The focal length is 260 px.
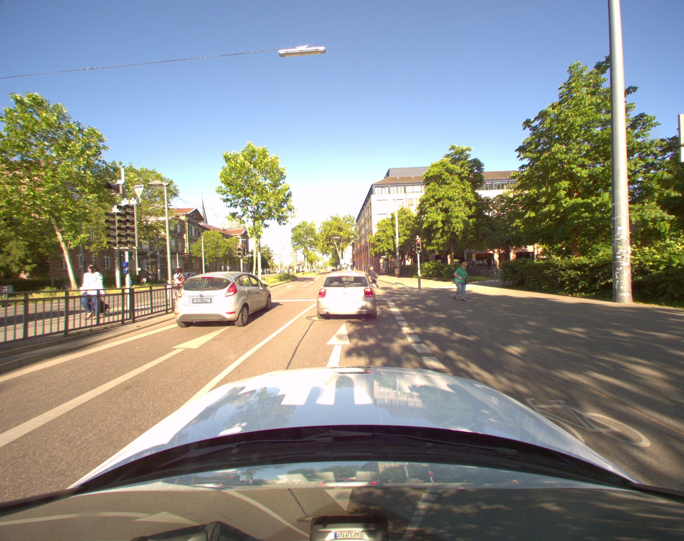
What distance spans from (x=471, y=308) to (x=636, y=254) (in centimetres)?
575

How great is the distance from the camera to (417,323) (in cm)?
679

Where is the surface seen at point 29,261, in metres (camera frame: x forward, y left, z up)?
(30.40, 37.73, 0.93)

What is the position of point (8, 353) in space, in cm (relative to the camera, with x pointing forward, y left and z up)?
(423, 560, -138)

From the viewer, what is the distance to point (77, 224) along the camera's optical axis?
1767 cm

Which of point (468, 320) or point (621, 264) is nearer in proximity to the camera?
point (468, 320)

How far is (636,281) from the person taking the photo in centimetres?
877

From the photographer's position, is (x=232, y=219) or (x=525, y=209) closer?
(x=525, y=209)

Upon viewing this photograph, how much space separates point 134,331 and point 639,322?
11.9m

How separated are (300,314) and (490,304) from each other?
6736 mm

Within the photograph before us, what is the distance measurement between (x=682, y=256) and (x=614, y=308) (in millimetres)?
2690

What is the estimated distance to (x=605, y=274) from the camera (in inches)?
361

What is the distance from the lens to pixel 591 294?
9.74m

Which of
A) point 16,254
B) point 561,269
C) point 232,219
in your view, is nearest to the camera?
point 561,269

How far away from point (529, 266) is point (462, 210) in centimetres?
1108

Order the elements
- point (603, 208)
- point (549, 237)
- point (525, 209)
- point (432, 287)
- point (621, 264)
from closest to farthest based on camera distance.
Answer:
point (621, 264) < point (603, 208) < point (525, 209) < point (432, 287) < point (549, 237)

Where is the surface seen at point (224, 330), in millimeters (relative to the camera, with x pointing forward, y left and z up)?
(6341, 3020, -1501)

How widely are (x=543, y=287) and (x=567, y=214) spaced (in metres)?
3.37

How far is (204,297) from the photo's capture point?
6420 mm

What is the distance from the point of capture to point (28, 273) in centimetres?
3092

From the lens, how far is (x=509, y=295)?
437 inches

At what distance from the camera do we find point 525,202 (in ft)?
42.2

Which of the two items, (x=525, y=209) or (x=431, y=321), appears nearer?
(x=431, y=321)
